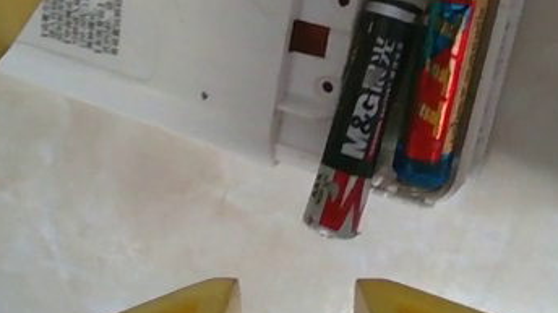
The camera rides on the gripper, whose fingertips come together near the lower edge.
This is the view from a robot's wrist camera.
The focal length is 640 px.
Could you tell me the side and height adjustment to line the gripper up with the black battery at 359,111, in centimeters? 1.0 right and 1.9 up
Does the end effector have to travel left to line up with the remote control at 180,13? yep
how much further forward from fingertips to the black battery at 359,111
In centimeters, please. 2.5
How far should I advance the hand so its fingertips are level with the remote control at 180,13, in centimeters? 4.4
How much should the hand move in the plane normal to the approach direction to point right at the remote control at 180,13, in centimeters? 2.2 left and 2.9 up
